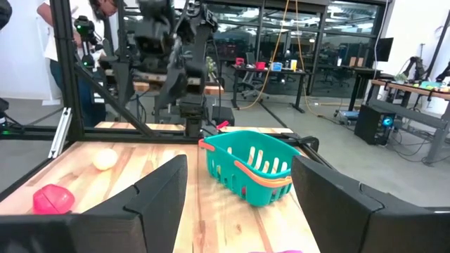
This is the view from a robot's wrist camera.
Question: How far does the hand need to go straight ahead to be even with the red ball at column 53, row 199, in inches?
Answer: Approx. 8.5 inches

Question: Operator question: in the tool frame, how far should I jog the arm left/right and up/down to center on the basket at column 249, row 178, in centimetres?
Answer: Right by 3.5 centimetres and down by 19.7 centimetres

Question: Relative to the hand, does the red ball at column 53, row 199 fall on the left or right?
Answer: Left

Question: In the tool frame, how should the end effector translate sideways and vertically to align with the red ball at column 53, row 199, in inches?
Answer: Left by 11.9 inches and down by 7.7 inches

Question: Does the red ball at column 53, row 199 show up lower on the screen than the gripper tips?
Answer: Yes

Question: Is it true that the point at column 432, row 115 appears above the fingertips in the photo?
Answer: Yes

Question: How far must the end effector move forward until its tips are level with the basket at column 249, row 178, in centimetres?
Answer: Approx. 28.6 centimetres

